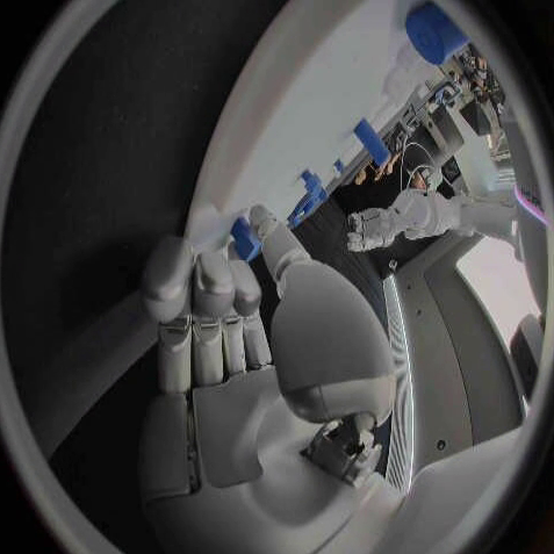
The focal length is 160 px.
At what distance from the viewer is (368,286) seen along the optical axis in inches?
80.02

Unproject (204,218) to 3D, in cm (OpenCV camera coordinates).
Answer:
(-4.6, -3.0, 9.0)

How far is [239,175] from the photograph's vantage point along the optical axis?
0.060 meters

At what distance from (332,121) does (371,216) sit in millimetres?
396

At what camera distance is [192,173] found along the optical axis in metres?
0.062

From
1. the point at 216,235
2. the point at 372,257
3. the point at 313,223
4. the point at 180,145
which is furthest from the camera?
the point at 372,257

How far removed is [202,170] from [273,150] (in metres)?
0.035

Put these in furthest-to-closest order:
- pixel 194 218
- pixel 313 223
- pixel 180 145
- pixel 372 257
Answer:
pixel 372 257, pixel 313 223, pixel 194 218, pixel 180 145

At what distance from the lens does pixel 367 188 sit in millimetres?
2295

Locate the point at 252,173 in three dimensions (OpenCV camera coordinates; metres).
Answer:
(-0.011, -0.039, 0.067)

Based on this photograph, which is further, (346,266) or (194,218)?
(346,266)

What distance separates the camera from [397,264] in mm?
2546

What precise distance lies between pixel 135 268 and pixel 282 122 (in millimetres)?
99

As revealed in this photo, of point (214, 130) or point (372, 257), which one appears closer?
point (214, 130)

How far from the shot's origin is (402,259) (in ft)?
8.106

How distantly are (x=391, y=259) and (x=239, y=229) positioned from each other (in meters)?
3.349

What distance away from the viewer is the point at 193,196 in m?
0.074

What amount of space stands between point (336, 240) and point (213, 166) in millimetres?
1936

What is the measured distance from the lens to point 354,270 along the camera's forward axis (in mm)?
1879

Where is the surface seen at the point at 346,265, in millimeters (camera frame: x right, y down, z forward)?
(831, -111, 1762)

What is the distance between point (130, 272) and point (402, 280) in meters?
3.404

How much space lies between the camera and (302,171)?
12.1 cm

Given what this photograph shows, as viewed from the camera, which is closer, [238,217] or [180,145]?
[180,145]
